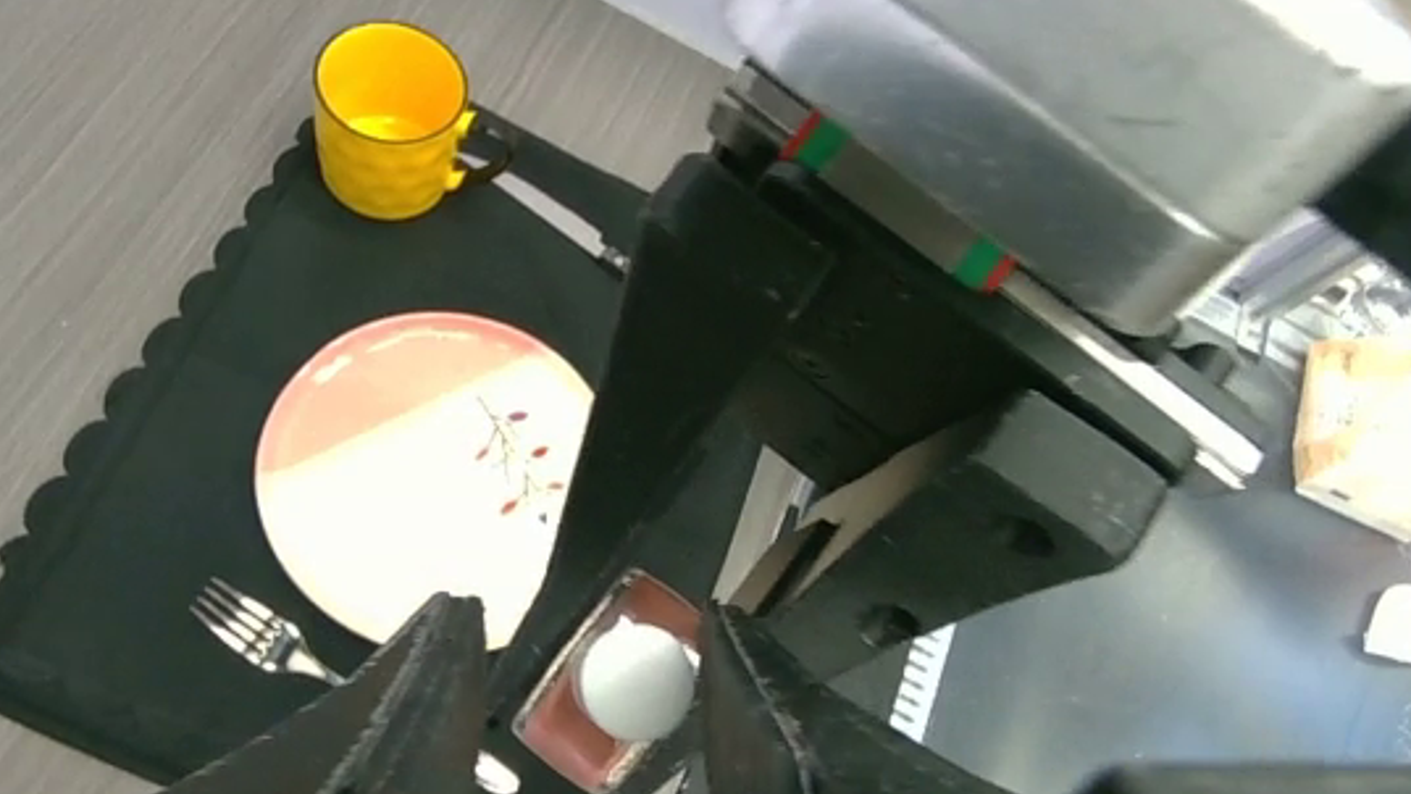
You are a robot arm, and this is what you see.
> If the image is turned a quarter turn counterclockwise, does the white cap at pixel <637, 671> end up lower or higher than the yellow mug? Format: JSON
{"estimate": "higher"}
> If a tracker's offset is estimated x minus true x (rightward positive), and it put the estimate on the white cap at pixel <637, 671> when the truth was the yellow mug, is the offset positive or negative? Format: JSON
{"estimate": "positive"}
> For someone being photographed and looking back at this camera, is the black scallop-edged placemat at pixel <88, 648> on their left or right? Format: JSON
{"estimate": "right"}
